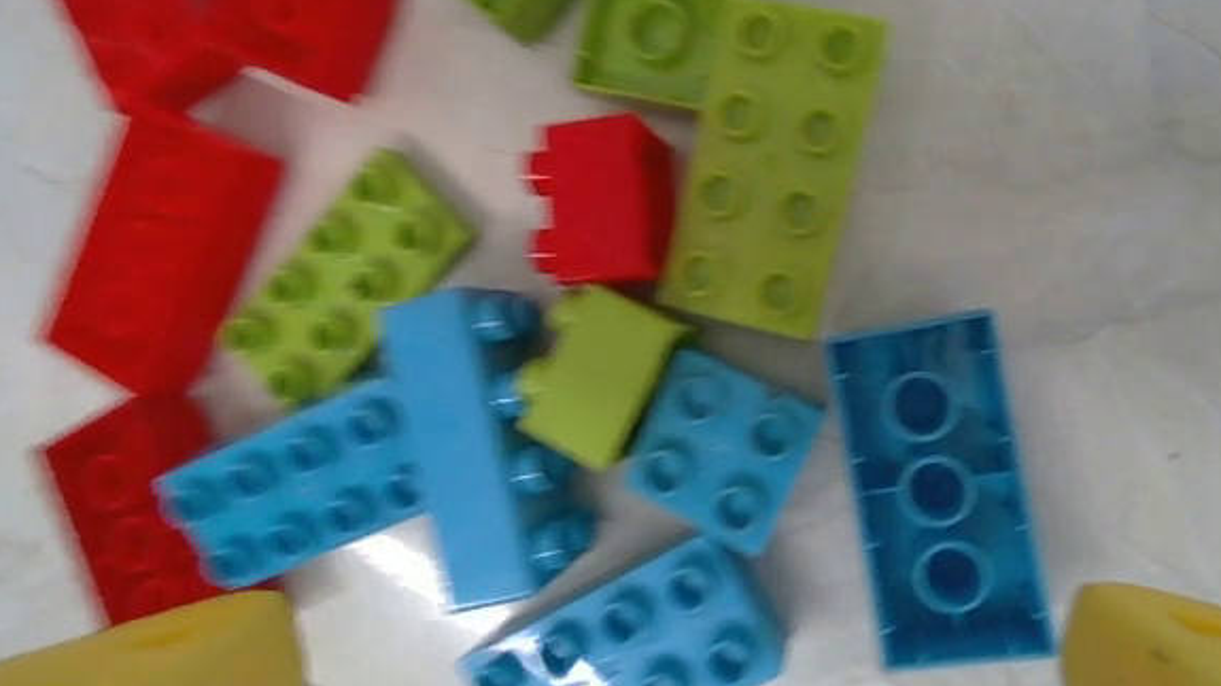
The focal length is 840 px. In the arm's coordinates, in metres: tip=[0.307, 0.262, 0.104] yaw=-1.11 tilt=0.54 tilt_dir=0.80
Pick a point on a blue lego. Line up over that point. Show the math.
Blue lego: pixel (946, 532)
Going straight down, the gripper lands at: (750, 512)
Gap right in the image ~ 0.036 m
Gap up in the image ~ -0.003 m
Image right, in the arm's axes = (cos(yaw), sin(yaw)) = (cos(-1.11), sin(-1.11)) = (0.445, -0.896)
Image up, in the arm's axes = (-sin(yaw), cos(yaw)) = (0.896, 0.445)
Move = gap right * image right + gap up * image up = 0.036 * (0.445, -0.896) + (-0.003) * (0.896, 0.445) = (0.013, -0.034) m
Goal = tip + move = (0.307, 0.262) + (0.013, -0.034) = (0.320, 0.228) m
Length of the move = sqrt(0.013**2 + (-0.034)**2) = 0.036 m
Lined up already (within 0.02 m)? 0.036 >= 0.02, so no
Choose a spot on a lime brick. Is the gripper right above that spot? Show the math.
Lime brick: pixel (795, 75)
Going straight down, the gripper lands at: (750, 512)
Gap right in the image ~ 0.011 m
Gap up in the image ~ 0.085 m
Image right, in the arm's axes = (cos(yaw), sin(yaw)) = (cos(-1.11), sin(-1.11)) = (0.445, -0.896)
Image up, in the arm's axes = (-sin(yaw), cos(yaw)) = (0.896, 0.445)
Move = gap right * image right + gap up * image up = 0.011 * (0.445, -0.896) + 0.085 * (0.896, 0.445) = (0.081, 0.028) m
Goal = tip + move = (0.307, 0.262) + (0.081, 0.028) = (0.388, 0.290) m
Length of the move = sqrt(0.081**2 + 0.028**2) = 0.086 m
Lined up (within 0.02 m)? 0.086 >= 0.02, so no
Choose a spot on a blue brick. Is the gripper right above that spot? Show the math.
Blue brick: pixel (512, 525)
Going straight down, the gripper lands at: (750, 512)
Gap right in the image ~ -0.046 m
Gap up in the image ~ -0.002 m
Image right, in the arm's axes = (cos(yaw), sin(yaw)) = (cos(-1.11), sin(-1.11)) = (0.445, -0.896)
Image up, in the arm's axes = (-sin(yaw), cos(yaw)) = (0.896, 0.445)
Move = gap right * image right + gap up * image up = -0.046 * (0.445, -0.896) + (-0.002) * (0.896, 0.445) = (-0.022, 0.040) m
Goal = tip + move = (0.307, 0.262) + (-0.022, 0.040) = (0.285, 0.302) m
Length of the move = sqrt((-0.022)**2 + 0.040**2) = 0.046 m
Lined up (within 0.02 m)? 0.046 >= 0.02, so no
